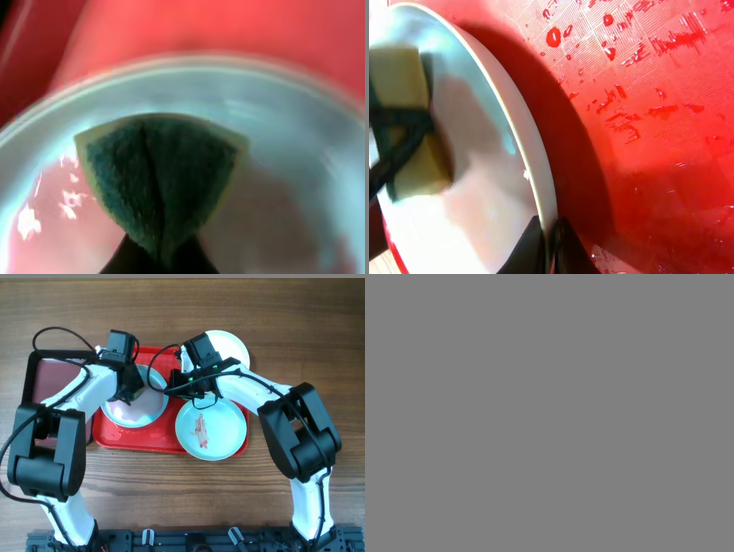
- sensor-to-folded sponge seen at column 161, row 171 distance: 0.078 metres
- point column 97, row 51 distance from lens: 0.083 metres
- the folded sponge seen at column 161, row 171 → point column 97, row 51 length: 0.046 metres
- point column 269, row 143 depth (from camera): 0.097 metres
